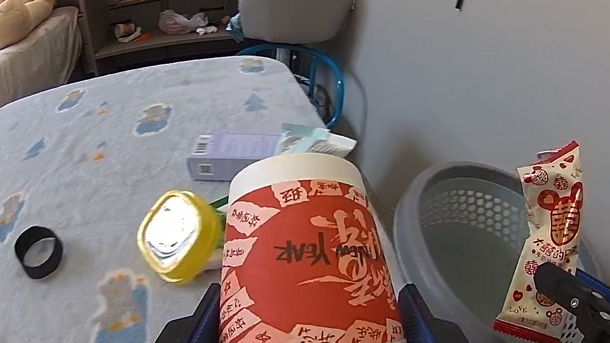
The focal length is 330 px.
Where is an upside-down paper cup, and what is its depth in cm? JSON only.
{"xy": [311, 279], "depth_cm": 8.8}
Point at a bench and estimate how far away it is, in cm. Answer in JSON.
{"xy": [47, 174], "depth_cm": 31.1}
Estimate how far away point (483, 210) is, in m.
0.397
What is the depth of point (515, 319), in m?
0.166
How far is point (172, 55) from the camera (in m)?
1.186
